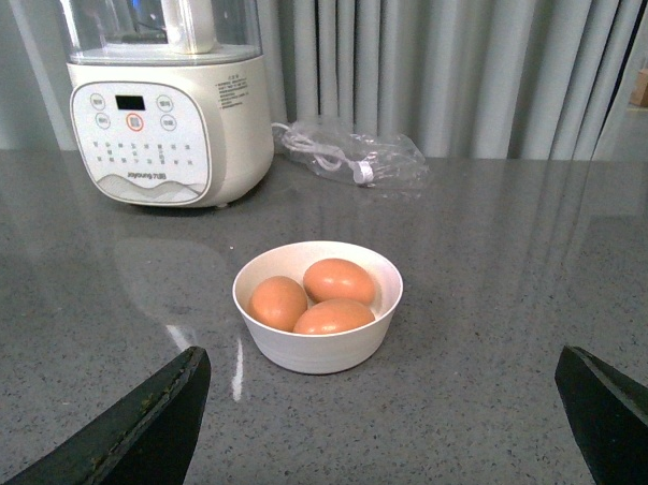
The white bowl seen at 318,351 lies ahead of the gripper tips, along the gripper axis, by 125 millimeters.
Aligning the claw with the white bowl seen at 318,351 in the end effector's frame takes 22 millimeters left and 110 millimeters down.
